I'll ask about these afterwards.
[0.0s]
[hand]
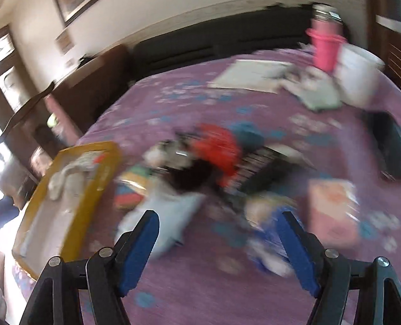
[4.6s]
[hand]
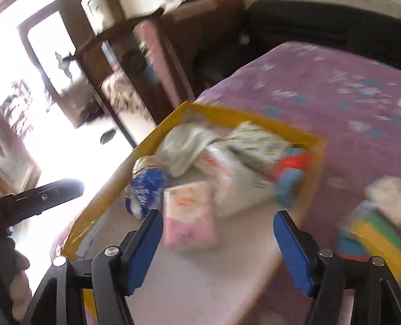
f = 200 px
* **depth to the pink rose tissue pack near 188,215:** 8 inches
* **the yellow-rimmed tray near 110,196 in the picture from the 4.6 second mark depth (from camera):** 10 inches
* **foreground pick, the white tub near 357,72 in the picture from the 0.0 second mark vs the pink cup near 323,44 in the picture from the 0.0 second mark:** the white tub
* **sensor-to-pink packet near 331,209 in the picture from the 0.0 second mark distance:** 6 inches
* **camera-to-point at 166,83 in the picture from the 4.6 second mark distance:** 50 inches
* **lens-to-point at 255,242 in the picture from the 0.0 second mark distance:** 7 inches
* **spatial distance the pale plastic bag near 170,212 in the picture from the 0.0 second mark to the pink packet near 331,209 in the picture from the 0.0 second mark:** 7 inches
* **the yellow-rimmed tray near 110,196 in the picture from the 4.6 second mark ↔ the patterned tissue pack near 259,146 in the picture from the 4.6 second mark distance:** 9 inches
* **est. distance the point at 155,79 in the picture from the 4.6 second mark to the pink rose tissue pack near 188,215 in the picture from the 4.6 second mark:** 27 inches
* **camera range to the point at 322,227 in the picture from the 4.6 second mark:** 7 inches
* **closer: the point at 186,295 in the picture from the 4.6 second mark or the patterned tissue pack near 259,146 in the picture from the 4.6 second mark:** the point at 186,295 in the picture from the 4.6 second mark
